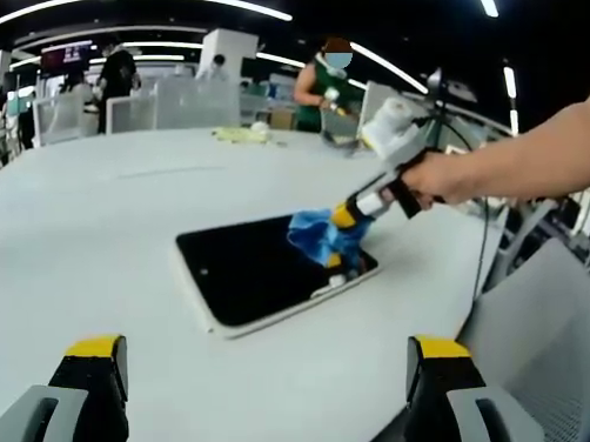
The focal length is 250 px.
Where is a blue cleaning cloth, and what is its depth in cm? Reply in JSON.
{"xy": [315, 235], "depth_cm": 34.6}
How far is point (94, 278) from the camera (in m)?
0.23
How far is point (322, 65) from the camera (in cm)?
143.4
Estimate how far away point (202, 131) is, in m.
1.04
